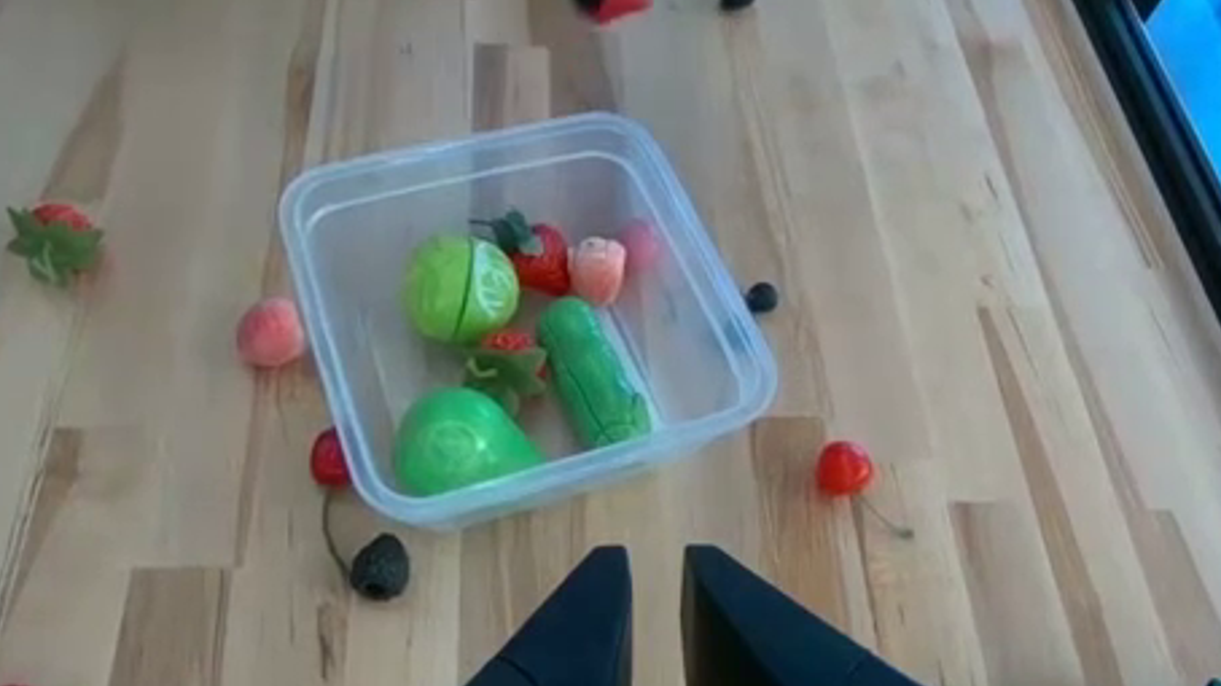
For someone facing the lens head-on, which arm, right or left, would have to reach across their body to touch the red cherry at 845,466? Right
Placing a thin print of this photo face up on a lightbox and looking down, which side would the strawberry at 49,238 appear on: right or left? Left
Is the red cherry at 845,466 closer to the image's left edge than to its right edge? No
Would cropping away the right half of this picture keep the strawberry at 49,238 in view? Yes
